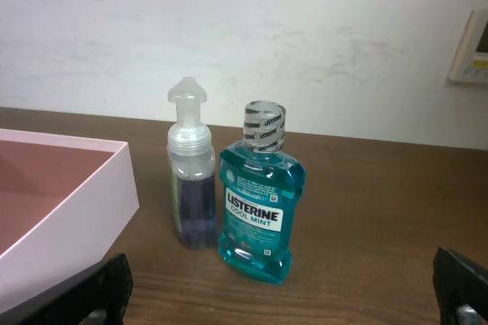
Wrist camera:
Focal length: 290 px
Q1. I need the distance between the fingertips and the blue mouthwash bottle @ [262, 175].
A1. approx. 0.137 m

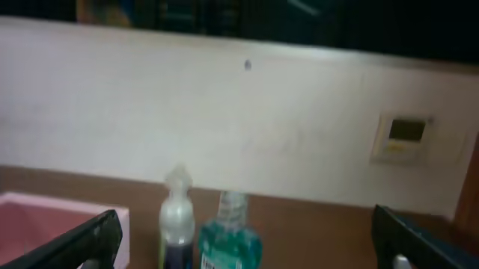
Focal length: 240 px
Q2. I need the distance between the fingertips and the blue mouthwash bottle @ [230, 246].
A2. approx. 0.179 m

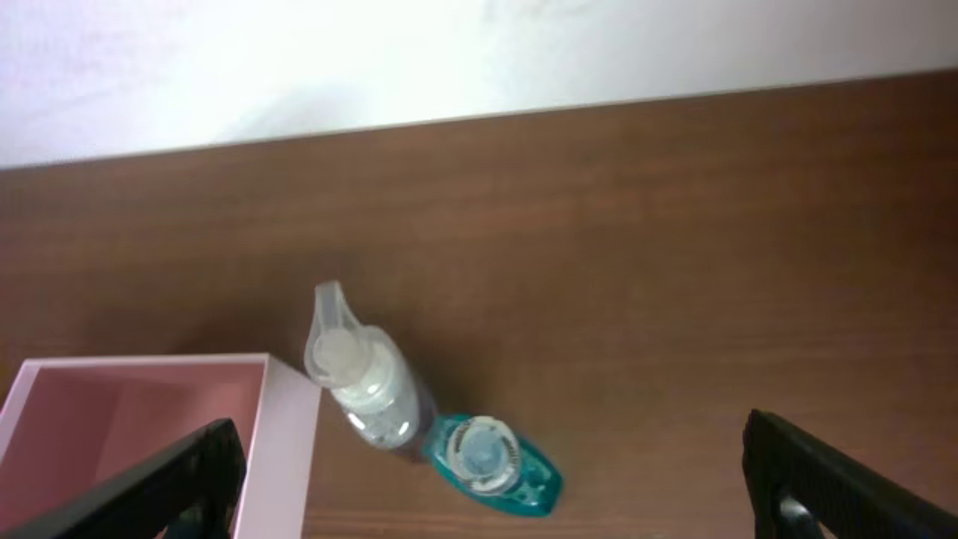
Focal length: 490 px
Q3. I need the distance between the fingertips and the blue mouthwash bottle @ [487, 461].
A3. approx. 0.124 m

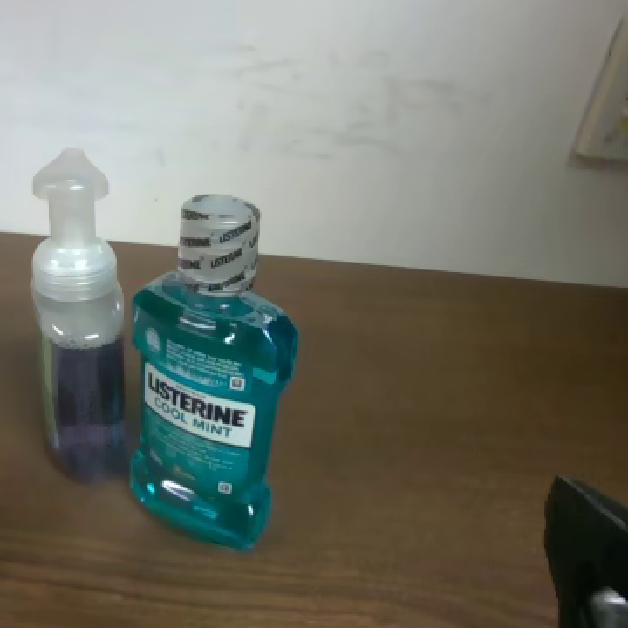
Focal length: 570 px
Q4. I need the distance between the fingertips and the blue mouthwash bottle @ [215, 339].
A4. approx. 0.137 m

